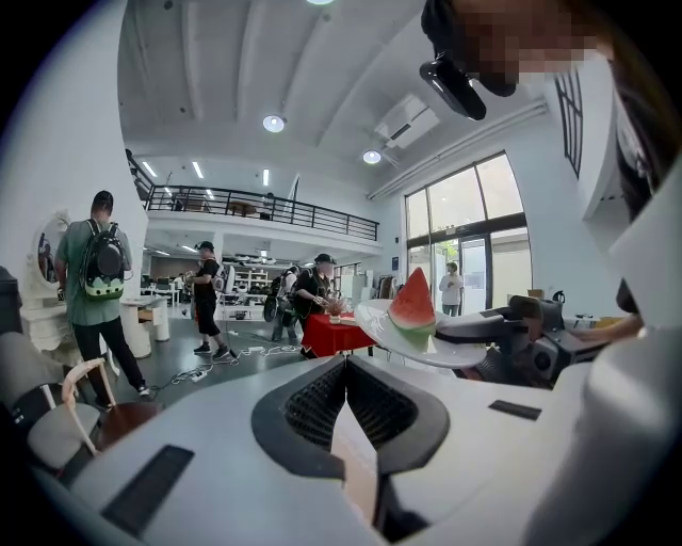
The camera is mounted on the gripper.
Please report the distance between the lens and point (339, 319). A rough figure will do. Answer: Around 58 in.
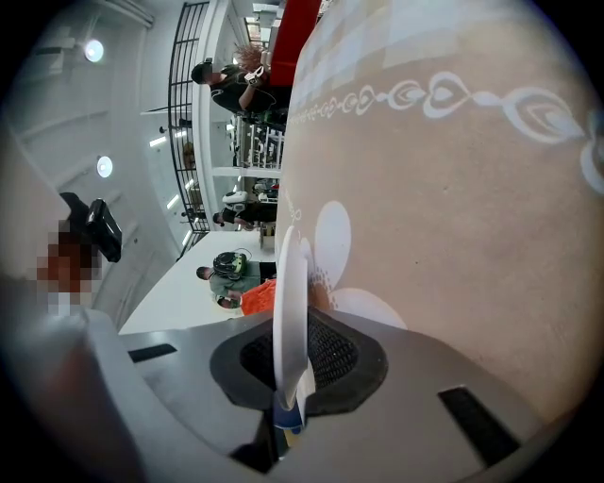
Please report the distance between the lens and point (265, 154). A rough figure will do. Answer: Around 153 in.
